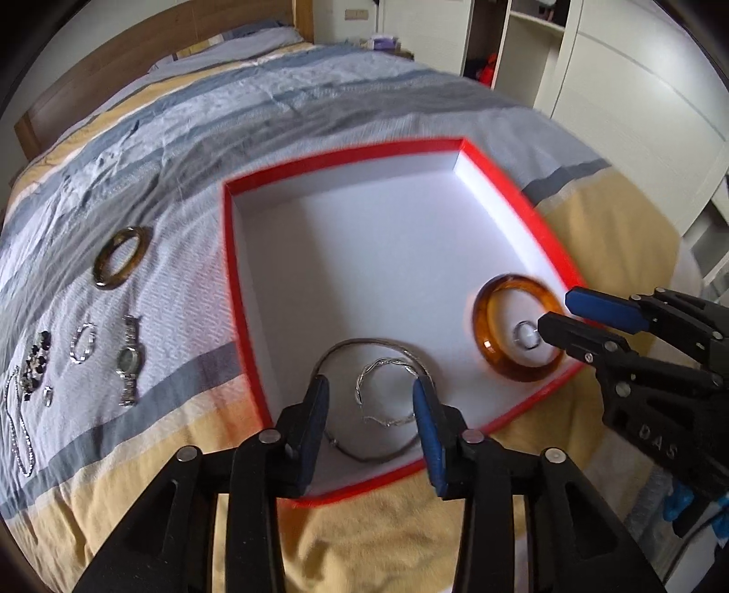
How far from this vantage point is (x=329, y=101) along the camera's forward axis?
349 mm

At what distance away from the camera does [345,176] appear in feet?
0.673

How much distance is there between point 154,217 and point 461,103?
0.478m

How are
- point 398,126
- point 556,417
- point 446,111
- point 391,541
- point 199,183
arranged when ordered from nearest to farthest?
point 391,541 < point 556,417 < point 199,183 < point 398,126 < point 446,111

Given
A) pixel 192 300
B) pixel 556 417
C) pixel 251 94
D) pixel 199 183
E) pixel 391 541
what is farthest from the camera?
pixel 251 94

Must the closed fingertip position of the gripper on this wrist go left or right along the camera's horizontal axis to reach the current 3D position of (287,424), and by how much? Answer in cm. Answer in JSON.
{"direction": "left", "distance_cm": 2.7}

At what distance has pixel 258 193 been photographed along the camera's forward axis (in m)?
0.184

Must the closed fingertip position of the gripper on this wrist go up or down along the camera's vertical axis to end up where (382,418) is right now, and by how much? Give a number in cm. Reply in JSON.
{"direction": "down", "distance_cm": 2.3}

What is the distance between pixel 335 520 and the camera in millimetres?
113

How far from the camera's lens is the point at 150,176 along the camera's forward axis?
0.867 feet

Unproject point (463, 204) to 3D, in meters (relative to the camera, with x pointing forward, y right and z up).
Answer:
(0.217, 0.079, 0.091)

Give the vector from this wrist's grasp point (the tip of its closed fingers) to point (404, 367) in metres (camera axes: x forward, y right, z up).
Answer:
(0.027, 0.020, 0.002)

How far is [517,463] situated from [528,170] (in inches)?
12.05

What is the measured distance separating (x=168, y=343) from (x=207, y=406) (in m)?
0.058

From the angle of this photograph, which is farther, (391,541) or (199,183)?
(199,183)

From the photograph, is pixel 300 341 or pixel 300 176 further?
pixel 300 176

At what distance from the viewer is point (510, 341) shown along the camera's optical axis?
0.166m

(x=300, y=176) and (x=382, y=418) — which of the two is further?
(x=300, y=176)

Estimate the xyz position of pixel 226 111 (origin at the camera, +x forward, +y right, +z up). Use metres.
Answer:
(0.367, -0.263, 0.365)

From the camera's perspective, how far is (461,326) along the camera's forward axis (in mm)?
170

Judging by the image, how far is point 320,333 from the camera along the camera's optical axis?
0.164 m

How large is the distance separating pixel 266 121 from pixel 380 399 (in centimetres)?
39.0

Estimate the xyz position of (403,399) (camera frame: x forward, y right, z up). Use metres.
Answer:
(0.149, 0.018, -0.049)

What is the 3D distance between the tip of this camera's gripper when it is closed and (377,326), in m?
0.045

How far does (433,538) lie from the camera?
0.346ft

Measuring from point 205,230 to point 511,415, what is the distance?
0.257 metres

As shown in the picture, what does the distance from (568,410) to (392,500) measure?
0.401 feet
